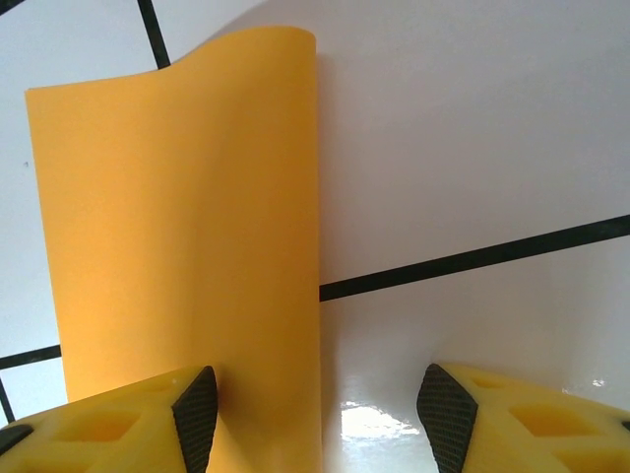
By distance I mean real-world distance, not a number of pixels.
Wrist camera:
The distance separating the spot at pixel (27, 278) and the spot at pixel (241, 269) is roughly 81 mm.
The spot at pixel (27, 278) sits 124 mm from the camera.
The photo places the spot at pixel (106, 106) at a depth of 105 mm.
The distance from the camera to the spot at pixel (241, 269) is 93 mm.
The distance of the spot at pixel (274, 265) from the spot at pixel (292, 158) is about 25 mm.
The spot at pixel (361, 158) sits 89 mm from the camera.
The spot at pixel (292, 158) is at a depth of 86 mm.
